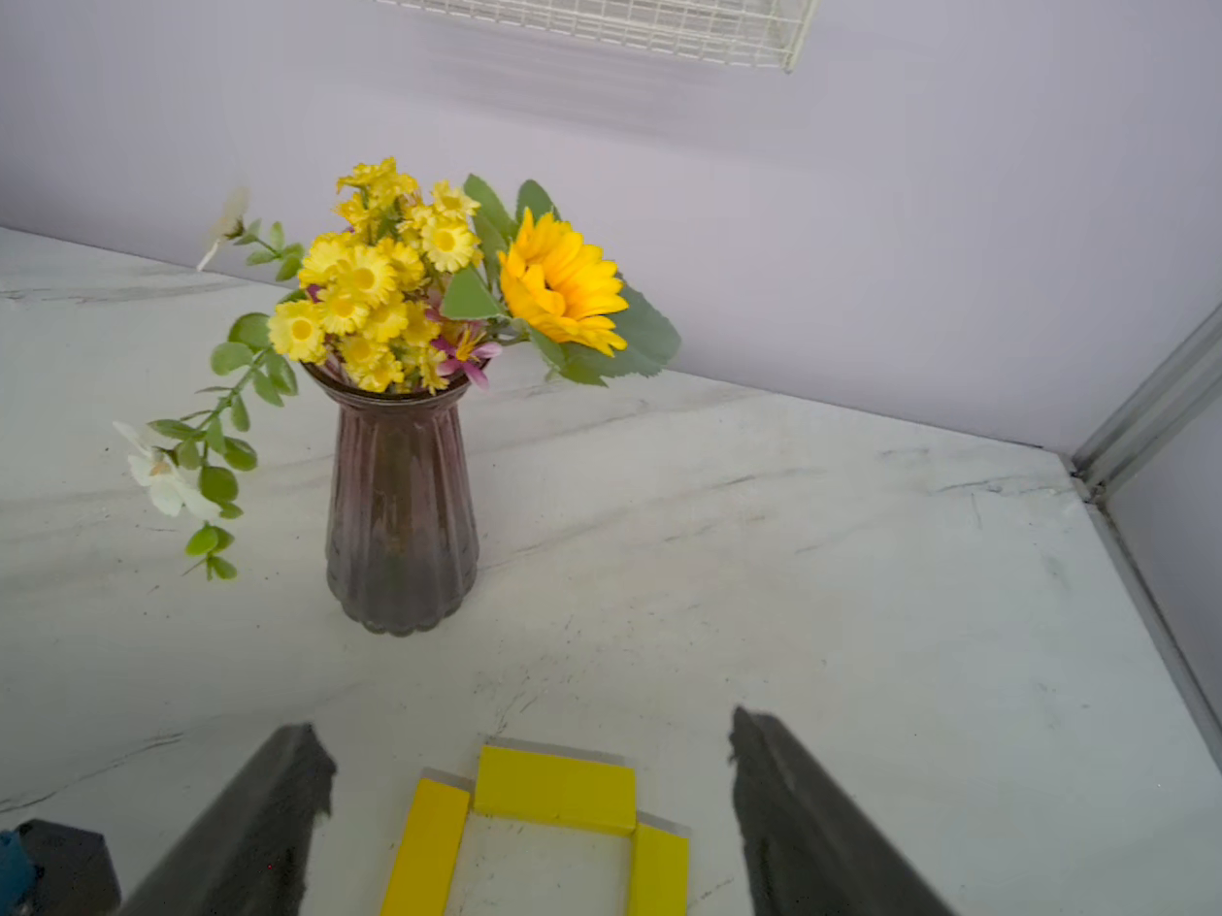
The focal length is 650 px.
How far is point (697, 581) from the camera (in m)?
0.494
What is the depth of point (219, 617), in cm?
43.4
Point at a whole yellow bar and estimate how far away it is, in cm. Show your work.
Pixel: (535, 786)
Opposite edges: (477, 778), (635, 801)
Size in the image = √((635 - 477)² + (801 - 778)²) = 160 px
Actual size ≈ 9.0 cm
Depth = focal length × actual size / size in the image = 650 × 9.0 / 160 = 36.6 cm
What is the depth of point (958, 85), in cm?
48.5
